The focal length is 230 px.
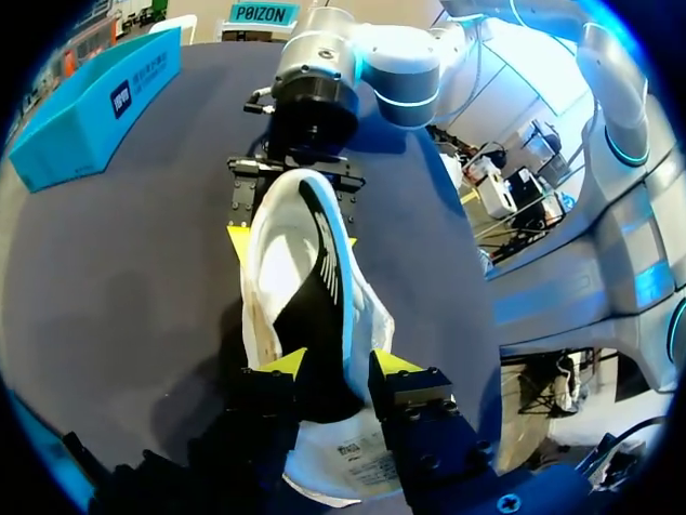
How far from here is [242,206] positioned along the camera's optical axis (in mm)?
181

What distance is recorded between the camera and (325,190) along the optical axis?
0.442ft

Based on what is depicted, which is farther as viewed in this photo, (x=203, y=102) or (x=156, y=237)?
(x=203, y=102)

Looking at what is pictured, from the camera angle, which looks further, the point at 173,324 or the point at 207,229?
the point at 207,229

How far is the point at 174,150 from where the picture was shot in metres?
0.237

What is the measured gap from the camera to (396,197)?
337 millimetres

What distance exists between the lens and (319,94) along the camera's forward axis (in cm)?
12.8

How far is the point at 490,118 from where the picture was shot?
5.704ft

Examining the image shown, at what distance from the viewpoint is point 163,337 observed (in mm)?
163

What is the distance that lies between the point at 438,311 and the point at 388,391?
0.779ft

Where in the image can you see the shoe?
(312,279)

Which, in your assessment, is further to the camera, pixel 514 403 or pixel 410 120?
pixel 514 403

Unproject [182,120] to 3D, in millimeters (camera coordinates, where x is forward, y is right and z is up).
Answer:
(260, -267, 232)

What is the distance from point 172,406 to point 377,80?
0.444m

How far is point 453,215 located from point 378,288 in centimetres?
22.5

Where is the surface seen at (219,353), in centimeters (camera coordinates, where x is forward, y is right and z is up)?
(18.0, -11.8, -9.0)

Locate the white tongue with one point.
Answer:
(348, 464)

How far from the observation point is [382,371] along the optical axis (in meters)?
0.090

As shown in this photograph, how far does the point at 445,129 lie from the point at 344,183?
8.301 ft
